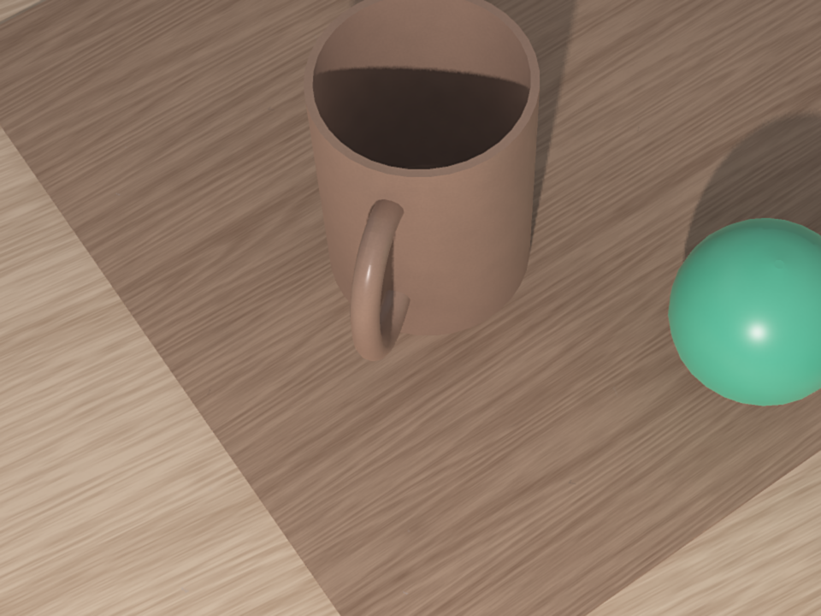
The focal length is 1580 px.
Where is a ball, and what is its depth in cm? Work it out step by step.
Position in the image: (752, 311)
Endpoints: (744, 221), (744, 403)
Size in pixels = 403 - 221 = 182 px
Actual size ~ 6.4 cm
Distance = focal length * actual size / size in pixels = 1580 * 6.4 / 182 = 55.6 cm
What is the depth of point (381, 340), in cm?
54.4
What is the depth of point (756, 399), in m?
0.552
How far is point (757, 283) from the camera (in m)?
0.534
